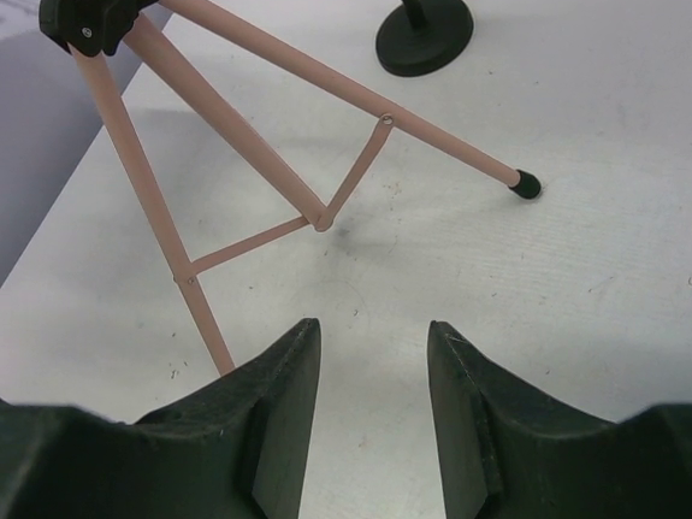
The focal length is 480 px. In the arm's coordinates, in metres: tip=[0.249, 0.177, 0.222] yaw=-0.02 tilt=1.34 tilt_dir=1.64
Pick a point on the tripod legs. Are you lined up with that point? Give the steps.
Tripod legs: pixel (240, 127)
Spot straight below the gripper: (497, 424)
Gap right in the picture ≈ -0.125 m
Gap up in the picture ≈ 0.177 m
Picture right, in the arm's axes = (cos(yaw), sin(yaw)) = (cos(-0.02), sin(-0.02)) = (1.000, -0.020)
Picture up, in the arm's axes = (-sin(yaw), cos(yaw)) = (0.020, 1.000)
Move = gap right * picture right + gap up * picture up = -0.125 * (1.000, -0.020) + 0.177 * (0.020, 1.000) = (-0.121, 0.179) m
New position = tip + move = (0.249, 0.177) + (-0.121, 0.179) = (0.128, 0.356) m
Distance to move = sqrt((-0.121)^2 + 0.179^2) = 0.216 m
Lined up (within 0.02 m)? 0.216 >= 0.02, so no
